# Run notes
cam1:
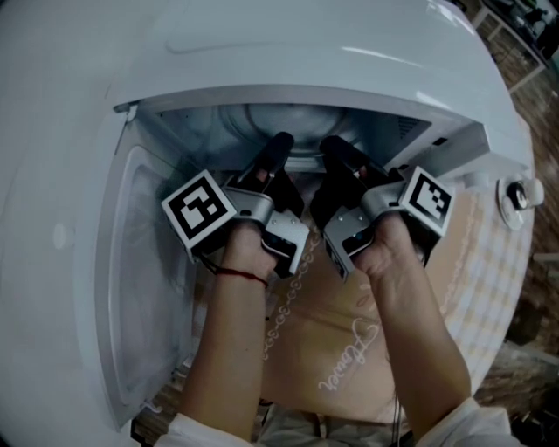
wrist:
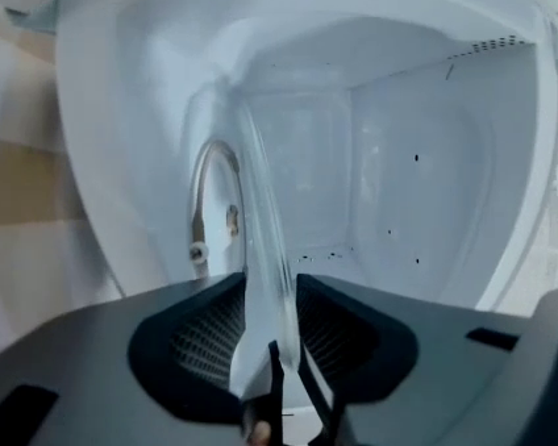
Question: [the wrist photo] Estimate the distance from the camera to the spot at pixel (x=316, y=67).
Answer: About 177 mm from the camera.

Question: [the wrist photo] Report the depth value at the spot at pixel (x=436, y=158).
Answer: Roughly 145 mm.

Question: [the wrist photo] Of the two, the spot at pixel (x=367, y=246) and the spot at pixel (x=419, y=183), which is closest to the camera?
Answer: It looks like the spot at pixel (x=419, y=183) is nearer.

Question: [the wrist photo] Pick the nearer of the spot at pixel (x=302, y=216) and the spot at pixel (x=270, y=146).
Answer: I'd say the spot at pixel (x=270, y=146).

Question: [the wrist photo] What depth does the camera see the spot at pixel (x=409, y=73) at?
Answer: I'd say 127 mm.

